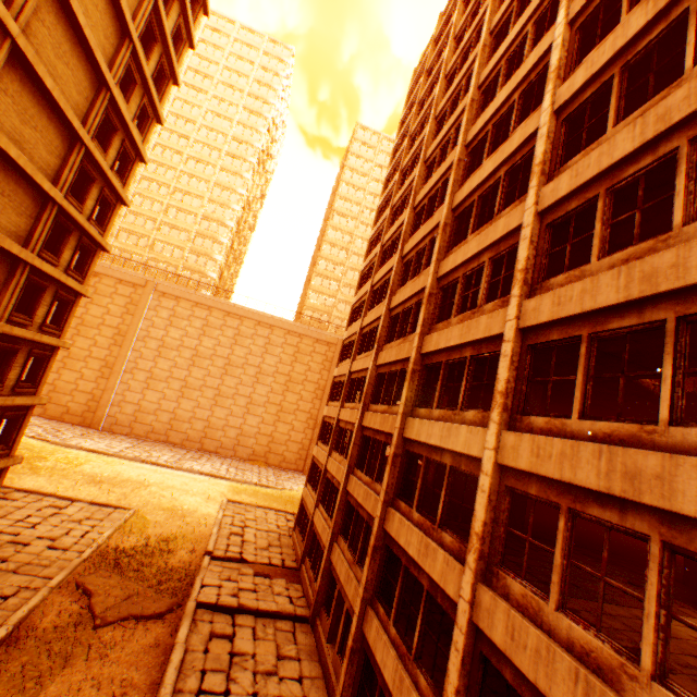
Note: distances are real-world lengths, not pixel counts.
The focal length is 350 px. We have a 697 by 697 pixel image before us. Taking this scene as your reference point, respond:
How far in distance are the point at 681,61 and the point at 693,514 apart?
9487 mm

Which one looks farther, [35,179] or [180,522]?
[180,522]

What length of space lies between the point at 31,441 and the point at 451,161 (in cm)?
3763

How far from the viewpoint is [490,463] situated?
741 cm

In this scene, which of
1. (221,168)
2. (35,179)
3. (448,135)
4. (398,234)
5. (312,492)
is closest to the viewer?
(35,179)

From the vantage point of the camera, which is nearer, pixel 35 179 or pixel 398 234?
pixel 35 179

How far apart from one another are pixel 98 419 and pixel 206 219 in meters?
33.0

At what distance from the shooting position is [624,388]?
11305 mm

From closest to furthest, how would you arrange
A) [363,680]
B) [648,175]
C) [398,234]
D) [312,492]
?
[648,175] → [363,680] → [398,234] → [312,492]

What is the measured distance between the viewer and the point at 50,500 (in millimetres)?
21750

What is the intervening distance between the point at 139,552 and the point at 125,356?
29380 millimetres

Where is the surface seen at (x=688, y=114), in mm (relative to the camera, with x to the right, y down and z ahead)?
(5394, -3702, 5523)

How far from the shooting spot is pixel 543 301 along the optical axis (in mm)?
7387

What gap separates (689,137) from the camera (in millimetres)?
5520

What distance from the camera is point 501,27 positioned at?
14883 millimetres

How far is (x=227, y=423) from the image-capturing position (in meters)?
43.4

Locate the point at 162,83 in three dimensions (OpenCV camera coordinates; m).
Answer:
(-11.43, -16.32, 21.45)

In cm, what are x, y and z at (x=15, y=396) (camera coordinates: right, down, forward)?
(-1557, 227, 1631)

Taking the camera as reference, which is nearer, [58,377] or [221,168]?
[58,377]

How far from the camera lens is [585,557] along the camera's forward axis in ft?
39.1

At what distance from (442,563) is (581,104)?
11.3 meters

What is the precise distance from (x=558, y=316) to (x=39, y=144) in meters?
19.2

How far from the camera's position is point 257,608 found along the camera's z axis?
1495cm
